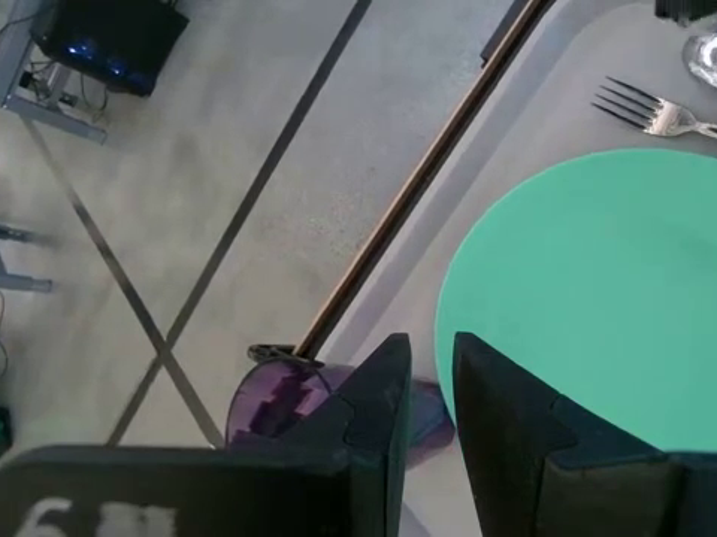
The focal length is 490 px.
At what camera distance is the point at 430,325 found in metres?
0.403

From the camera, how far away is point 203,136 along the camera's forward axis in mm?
2255

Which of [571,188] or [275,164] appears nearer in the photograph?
[571,188]

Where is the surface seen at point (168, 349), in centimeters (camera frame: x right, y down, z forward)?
(-85.2, 36.6, 220.4)

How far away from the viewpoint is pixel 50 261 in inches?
123.60

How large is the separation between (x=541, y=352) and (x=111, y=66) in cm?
260.2

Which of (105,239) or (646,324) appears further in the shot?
(105,239)

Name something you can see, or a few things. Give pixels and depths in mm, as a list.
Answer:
- cup (280,406): 292 mm

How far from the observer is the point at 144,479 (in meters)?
0.036

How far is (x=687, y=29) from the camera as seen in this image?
32.1 cm

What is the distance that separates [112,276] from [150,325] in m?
0.487

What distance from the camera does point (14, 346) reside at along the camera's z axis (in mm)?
3293

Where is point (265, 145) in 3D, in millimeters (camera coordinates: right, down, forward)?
(-376, -500, 1984)

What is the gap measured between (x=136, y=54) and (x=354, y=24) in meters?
1.227

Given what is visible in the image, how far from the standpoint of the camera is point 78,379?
2.688 meters

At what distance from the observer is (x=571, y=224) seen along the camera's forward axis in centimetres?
33.6

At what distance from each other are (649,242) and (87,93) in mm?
3434

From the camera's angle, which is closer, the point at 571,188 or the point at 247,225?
the point at 571,188
